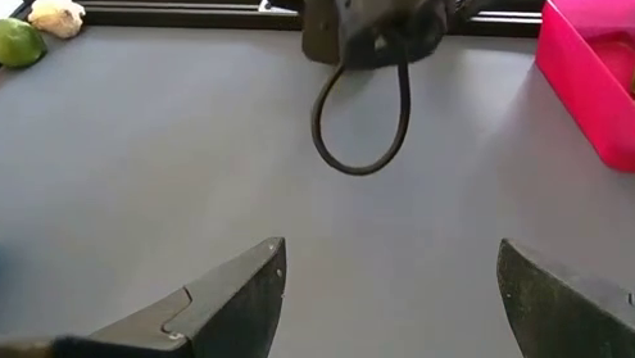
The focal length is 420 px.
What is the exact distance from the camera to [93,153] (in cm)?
39.3

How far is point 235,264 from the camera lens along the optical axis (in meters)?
0.088

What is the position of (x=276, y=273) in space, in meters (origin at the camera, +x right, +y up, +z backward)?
(-0.009, -0.022, -0.096)

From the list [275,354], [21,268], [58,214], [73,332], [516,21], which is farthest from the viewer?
[516,21]

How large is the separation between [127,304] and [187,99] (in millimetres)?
210

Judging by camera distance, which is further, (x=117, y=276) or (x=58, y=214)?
(x=58, y=214)

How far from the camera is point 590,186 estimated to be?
1.042ft

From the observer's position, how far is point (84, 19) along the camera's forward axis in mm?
523

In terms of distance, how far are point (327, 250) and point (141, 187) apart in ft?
0.559

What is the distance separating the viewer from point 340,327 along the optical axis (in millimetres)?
272

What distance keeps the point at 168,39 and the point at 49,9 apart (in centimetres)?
12.7

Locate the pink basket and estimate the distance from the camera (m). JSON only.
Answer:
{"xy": [583, 46], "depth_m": 0.325}

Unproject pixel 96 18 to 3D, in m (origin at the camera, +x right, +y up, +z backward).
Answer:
(-0.262, 0.192, -0.522)

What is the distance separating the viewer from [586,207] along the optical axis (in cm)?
30.7

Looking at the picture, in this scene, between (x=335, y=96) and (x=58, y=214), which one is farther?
(x=335, y=96)

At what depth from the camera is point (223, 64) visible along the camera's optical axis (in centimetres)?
45.8

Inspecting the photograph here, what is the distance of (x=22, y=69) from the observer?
0.480 meters

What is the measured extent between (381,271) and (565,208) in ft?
0.510
